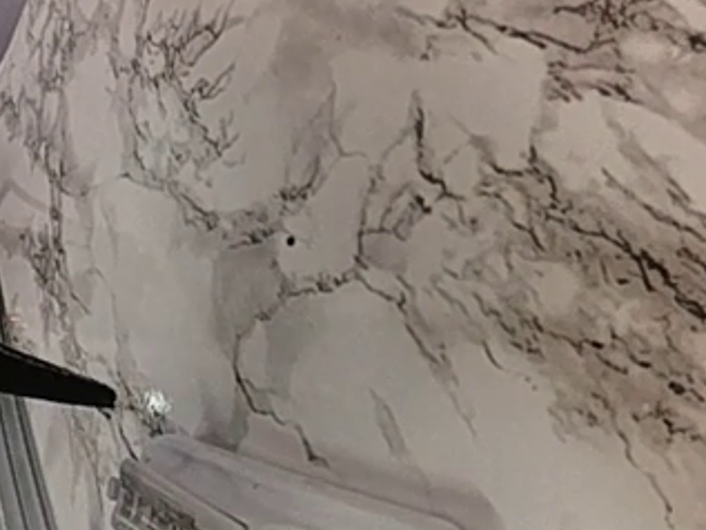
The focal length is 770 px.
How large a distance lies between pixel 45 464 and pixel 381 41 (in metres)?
0.27

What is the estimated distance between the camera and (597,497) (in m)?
0.14

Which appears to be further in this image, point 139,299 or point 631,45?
point 139,299

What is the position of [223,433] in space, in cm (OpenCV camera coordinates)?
(-4.1, 5.2, 23.4)

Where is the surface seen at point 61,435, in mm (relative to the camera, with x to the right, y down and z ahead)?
(-139, 80, 342)

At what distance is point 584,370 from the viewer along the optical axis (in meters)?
0.14

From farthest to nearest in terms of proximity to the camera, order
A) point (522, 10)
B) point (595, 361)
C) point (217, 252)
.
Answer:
point (217, 252) > point (522, 10) > point (595, 361)

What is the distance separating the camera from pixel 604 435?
0.453 ft

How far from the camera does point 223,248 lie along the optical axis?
0.835 ft

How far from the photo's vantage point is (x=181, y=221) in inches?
11.13

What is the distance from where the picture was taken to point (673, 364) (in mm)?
130

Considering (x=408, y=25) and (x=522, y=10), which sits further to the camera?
(x=408, y=25)

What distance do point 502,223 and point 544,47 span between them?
4.2 cm

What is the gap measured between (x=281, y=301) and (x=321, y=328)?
21 millimetres

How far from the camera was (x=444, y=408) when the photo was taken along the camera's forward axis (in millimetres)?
170

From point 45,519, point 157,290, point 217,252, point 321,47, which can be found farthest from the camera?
point 45,519

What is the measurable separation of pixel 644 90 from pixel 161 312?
7.72 inches

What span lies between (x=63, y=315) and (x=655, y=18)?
12.19 inches

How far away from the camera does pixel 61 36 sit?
472 millimetres

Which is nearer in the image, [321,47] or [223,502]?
[223,502]

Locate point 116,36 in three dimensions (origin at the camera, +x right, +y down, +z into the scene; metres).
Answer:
(-0.125, -0.122, 0.384)

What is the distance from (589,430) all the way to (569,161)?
2.20 inches

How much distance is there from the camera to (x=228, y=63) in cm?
27.9
